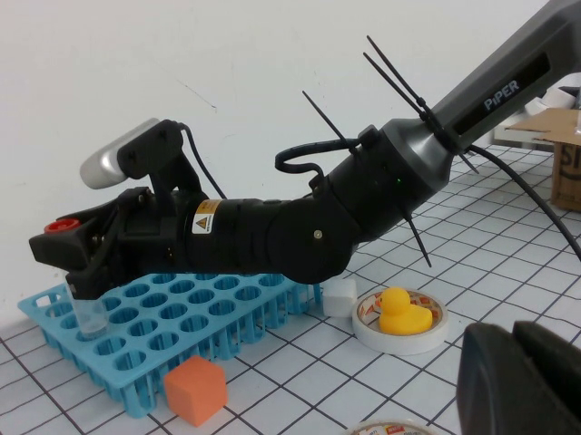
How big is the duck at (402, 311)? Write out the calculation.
Real size ≈ 4.7 cm
Endpoints: (381, 311), (430, 311)
Apparent size = 430 - 381 = 49 px
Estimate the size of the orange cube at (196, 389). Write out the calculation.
Real size ≈ 5.2 cm
Endpoints: (172, 409), (222, 368)
Apparent size = √((222 - 172)² + (409 - 368)²) = 65 px
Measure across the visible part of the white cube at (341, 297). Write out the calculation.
Real size ≈ 3.4 cm
Endpoints: (322, 297), (356, 297)
Apparent size = 356 - 322 = 34 px
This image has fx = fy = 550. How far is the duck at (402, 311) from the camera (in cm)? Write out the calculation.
Distance = focal length × real size / apparent size = 550 × 4.7 / 49 = 52.8 cm
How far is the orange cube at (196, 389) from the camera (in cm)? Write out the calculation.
Distance = focal length × real size / apparent size = 550 × 5.2 / 65 = 44.0 cm
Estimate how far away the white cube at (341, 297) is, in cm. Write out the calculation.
Distance = focal length × real size / apparent size = 550 × 3.4 / 34 = 55.0 cm
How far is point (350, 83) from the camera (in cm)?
92.5
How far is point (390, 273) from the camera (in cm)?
65.1
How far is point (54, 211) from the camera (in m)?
0.626
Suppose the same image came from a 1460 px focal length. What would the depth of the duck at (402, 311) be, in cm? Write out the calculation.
Distance = focal length × real size / apparent size = 1460 × 4.7 / 49 = 140.0 cm
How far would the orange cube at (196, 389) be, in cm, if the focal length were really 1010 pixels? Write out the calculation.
Distance = focal length × real size / apparent size = 1010 × 5.2 / 65 = 80.8 cm
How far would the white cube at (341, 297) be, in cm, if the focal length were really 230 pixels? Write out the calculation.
Distance = focal length × real size / apparent size = 230 × 3.4 / 34 = 23.0 cm
